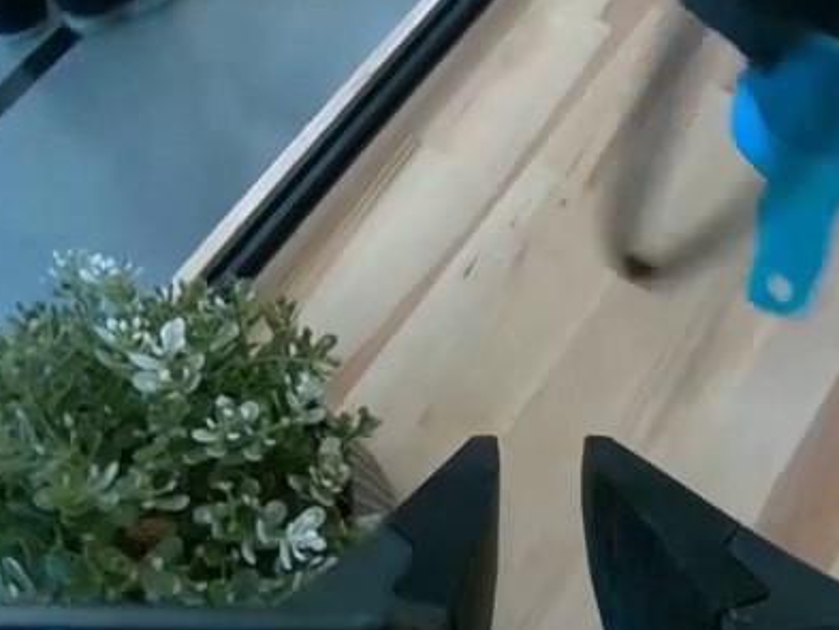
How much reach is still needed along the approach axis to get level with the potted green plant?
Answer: 2.0 inches
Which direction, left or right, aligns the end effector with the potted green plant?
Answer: Left
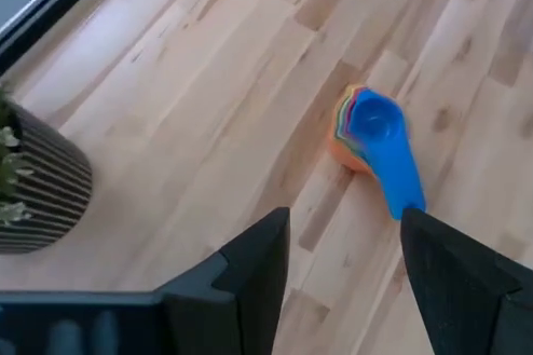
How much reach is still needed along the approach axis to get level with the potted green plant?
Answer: 4.7 inches
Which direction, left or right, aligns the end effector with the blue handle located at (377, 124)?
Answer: Right
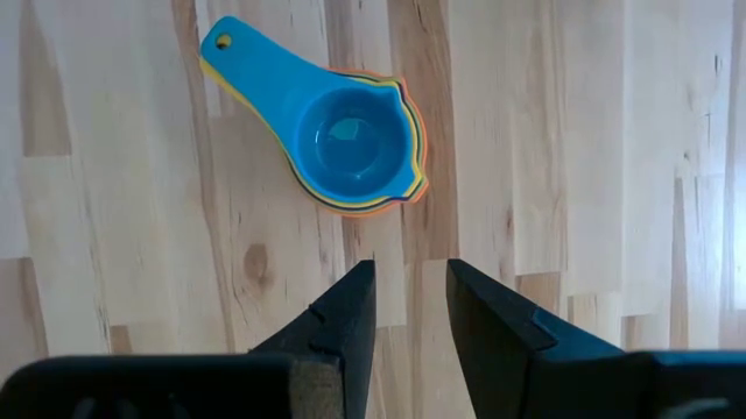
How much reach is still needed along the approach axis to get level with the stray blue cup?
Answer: 5.1 inches
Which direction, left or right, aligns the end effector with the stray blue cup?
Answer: Left
